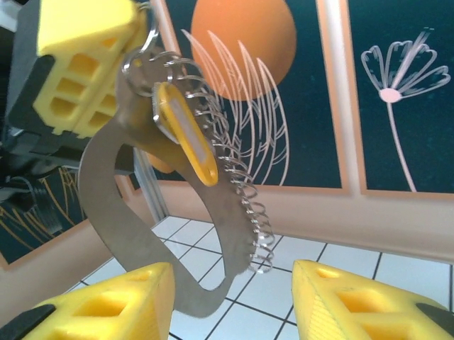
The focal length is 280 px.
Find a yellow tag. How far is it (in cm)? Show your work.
Position in the image: (179, 120)
Endpoints: (159, 85), (211, 185)
Size in the image = √((211 - 159)² + (185 - 85)²) = 113 px
True size ≈ 4.7 cm
Distance from the camera = focal length × true size / size in the image = 280 × 4.7 / 113 = 11.6 cm
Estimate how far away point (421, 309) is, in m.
0.060
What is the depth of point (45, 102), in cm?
11.7
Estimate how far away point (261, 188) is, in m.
0.649
